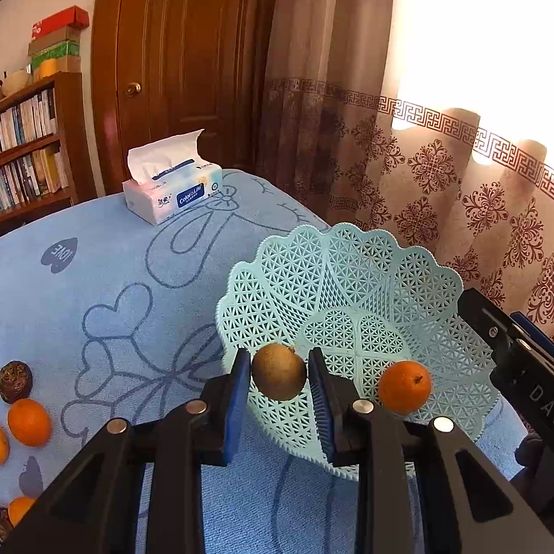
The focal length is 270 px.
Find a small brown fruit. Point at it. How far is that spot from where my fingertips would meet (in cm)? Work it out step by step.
Where the fingertips would meet: at (278, 357), depth ≈ 13.1 cm
Small brown fruit: at (278, 370), depth ≈ 10.7 cm
Forward = object depth - fingertip depth = 10.7 - 13.1 = -2.4 cm
Right of the fingertips ≈ 0.0 cm
Down from the fingertips ≈ 0.0 cm
Straight-line distance = √(forward² + right² + down²) = √((-2.4)² + 0.0² + 0.0²) = 2.4 cm
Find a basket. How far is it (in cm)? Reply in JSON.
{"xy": [377, 303], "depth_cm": 24.6}
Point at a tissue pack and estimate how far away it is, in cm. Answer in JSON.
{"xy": [171, 177], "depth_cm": 31.9}
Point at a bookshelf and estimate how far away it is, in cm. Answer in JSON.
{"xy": [67, 197], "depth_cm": 82.1}
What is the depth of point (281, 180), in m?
0.95
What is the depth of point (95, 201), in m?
0.36
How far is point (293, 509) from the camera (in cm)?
12.2
